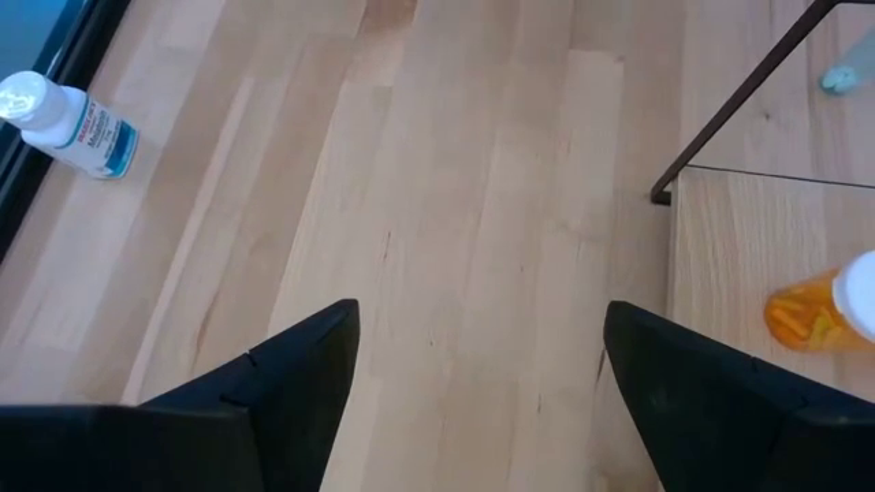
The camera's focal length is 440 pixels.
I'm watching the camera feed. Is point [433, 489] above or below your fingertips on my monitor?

In the image, point [433, 489] is below the fingertips.

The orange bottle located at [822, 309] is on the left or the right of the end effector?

That's right.

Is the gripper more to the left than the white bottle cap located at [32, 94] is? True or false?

false

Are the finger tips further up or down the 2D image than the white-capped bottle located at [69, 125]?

In the 2D image, the finger tips appear further down.

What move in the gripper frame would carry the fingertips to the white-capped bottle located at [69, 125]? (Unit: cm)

It's 28.9cm left, 3.2cm up and 24.2cm forward in the gripper's frame.

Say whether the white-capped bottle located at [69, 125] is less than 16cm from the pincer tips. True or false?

false

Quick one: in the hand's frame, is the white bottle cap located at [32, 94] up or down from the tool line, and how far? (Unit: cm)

The up/down move of the end effector in its own frame that lines it up with the white bottle cap located at [32, 94] is 5.3cm up.

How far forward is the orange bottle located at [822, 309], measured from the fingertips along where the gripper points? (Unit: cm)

9.6cm in the pointing direction.

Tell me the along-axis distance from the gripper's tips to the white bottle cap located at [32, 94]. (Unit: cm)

Approximately 23.0cm.

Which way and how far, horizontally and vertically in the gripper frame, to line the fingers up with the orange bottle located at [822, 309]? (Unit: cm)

Aligning the claw with the orange bottle located at [822, 309] in gripper coordinates takes 17.6cm right and 4.5cm down.

